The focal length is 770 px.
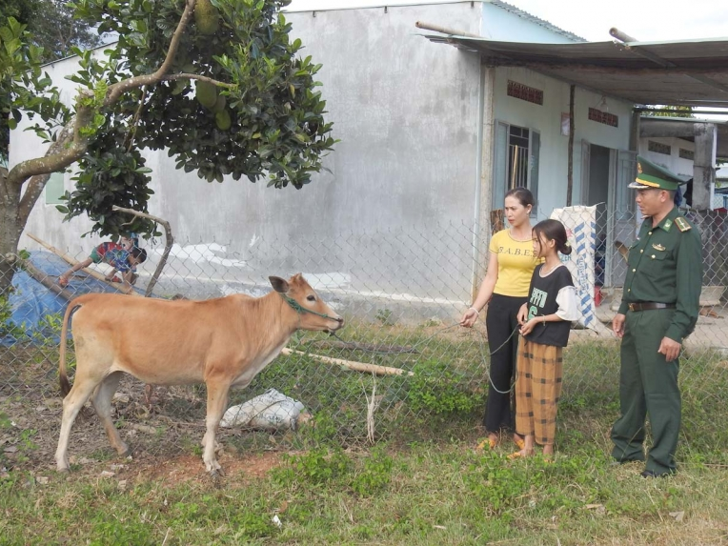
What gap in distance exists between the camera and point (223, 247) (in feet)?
38.5

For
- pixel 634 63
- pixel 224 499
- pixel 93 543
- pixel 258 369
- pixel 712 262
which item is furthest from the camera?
pixel 712 262

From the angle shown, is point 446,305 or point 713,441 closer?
point 713,441

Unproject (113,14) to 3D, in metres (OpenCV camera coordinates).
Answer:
(-2.02, -2.09, 6.24)

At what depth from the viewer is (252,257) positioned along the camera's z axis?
11482 millimetres

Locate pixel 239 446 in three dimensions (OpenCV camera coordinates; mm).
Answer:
(-868, 1211, 5382)

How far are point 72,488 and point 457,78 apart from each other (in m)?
7.06

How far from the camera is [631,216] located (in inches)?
520

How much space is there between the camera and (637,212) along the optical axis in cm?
1348

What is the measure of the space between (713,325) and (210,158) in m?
6.84

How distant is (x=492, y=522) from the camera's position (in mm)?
4161

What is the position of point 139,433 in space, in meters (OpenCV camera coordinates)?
(-1.61, 1.15, 5.53)

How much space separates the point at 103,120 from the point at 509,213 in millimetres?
2884

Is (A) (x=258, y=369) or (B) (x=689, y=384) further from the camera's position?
(B) (x=689, y=384)

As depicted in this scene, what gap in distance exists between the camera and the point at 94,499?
4283mm

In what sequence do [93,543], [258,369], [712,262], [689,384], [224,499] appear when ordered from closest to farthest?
1. [93,543]
2. [224,499]
3. [258,369]
4. [689,384]
5. [712,262]

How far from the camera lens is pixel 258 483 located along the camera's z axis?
4.63 m

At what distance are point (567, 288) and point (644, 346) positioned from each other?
1.93ft

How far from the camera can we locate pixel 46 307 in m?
7.45

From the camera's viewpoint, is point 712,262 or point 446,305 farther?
point 712,262

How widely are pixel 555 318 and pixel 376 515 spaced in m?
1.67

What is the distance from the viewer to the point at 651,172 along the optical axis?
15.8 feet

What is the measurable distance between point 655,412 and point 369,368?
2381mm
